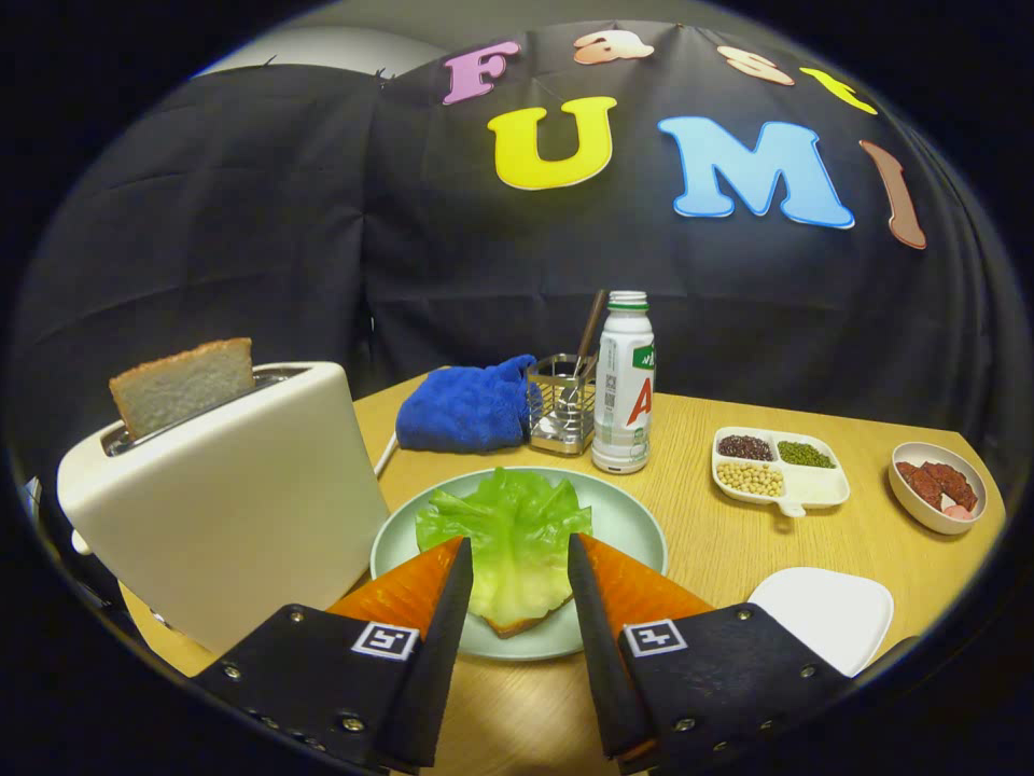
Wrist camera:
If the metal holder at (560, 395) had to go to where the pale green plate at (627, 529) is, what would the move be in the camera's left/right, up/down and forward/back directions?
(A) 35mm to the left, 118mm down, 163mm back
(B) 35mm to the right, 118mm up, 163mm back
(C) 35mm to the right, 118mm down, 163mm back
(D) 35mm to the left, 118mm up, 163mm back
(C) 35mm to the right, 118mm down, 163mm back
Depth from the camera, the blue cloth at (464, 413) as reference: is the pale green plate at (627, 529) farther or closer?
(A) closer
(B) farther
(A) closer
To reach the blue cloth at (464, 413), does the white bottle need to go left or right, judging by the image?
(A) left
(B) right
(A) left
